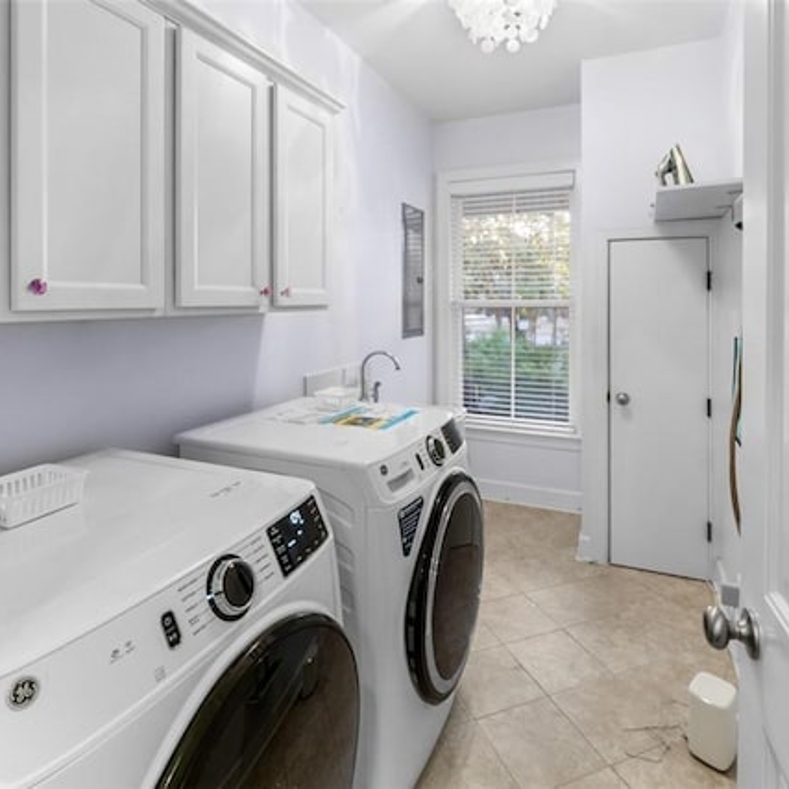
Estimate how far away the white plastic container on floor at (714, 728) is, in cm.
180.8
